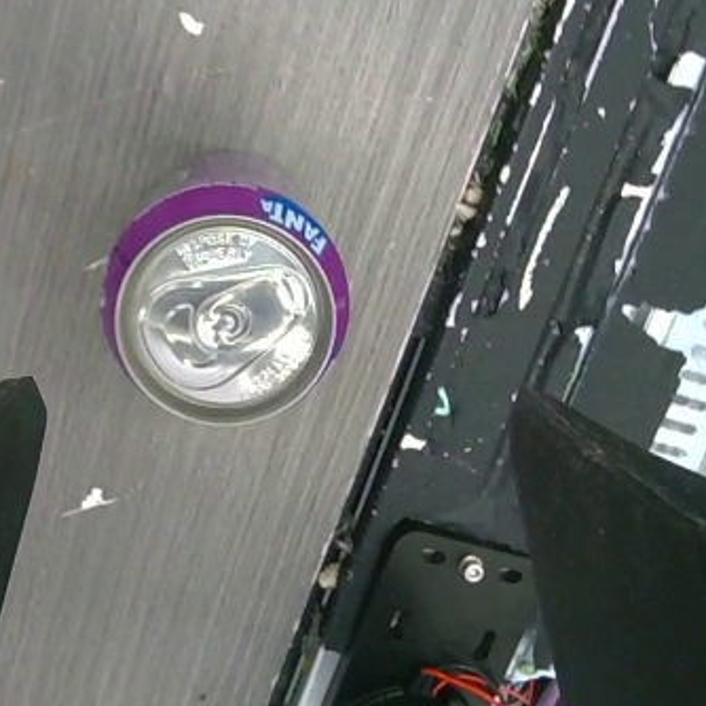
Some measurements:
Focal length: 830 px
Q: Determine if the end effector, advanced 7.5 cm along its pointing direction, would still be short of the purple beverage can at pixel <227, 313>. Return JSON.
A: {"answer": false}
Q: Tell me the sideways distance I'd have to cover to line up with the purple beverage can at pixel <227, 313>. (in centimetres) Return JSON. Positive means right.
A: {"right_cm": -1.2}
